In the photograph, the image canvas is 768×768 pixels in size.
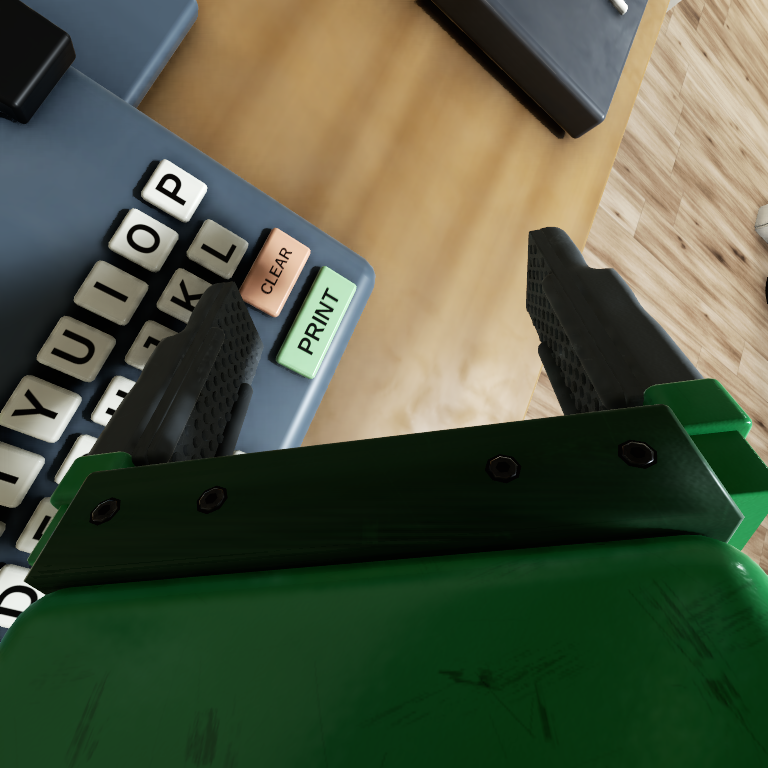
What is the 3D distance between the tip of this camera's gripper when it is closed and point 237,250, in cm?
7.4

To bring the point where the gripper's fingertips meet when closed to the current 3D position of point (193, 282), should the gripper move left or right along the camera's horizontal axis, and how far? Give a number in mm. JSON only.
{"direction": "left", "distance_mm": 76}

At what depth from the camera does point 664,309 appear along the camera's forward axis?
5.759 feet

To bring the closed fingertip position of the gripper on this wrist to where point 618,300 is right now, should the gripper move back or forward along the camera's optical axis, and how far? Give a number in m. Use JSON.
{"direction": "back", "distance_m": 0.050}

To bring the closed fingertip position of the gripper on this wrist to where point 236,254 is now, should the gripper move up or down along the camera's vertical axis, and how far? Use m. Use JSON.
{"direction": "up", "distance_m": 0.023}

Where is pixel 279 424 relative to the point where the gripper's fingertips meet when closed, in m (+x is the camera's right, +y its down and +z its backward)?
(-0.046, 0.048, -0.043)

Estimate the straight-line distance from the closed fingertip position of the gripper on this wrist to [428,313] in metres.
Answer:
0.140

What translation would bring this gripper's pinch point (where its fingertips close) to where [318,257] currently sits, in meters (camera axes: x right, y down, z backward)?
(-0.030, -0.028, -0.054)

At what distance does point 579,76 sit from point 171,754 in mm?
392

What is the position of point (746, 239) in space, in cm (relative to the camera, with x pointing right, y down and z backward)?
(166.3, -66.3, -202.9)

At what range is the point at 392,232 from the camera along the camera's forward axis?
0.278 metres

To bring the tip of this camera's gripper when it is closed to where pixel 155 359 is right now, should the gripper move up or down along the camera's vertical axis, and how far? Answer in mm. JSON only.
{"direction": "down", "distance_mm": 24}

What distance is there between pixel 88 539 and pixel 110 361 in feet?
0.402

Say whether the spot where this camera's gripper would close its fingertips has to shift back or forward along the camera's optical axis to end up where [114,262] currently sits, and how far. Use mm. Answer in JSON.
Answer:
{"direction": "forward", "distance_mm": 19}

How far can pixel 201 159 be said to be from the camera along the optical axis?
18.5 cm

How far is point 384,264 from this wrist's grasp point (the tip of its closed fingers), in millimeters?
131

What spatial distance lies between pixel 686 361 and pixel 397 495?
63mm

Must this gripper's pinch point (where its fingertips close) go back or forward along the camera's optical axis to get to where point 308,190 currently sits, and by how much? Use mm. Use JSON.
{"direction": "forward", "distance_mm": 105}

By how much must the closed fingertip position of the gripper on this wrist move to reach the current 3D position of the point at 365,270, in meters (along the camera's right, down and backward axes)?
(-0.009, -0.025, -0.065)

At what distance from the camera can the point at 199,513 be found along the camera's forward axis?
65mm
